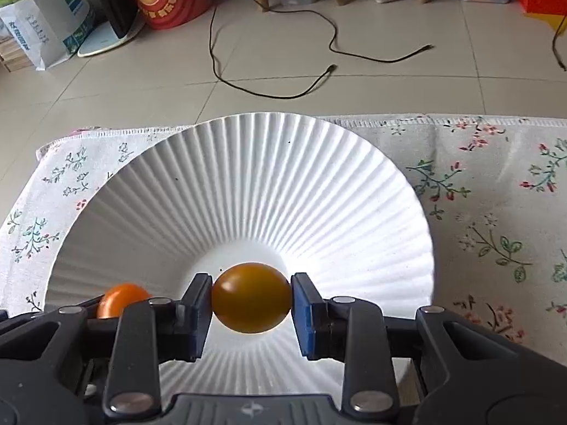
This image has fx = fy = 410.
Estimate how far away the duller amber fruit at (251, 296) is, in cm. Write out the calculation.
True span ≈ 2.4 cm
Edges: (251, 262), (251, 333)
Span in the image = 333 - 262 = 71 px
Distance = focal length × true span / span in the image = 410 × 2.4 / 71 = 13.9 cm
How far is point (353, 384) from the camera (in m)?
0.06
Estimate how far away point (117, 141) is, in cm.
34.5
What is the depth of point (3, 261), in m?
0.30
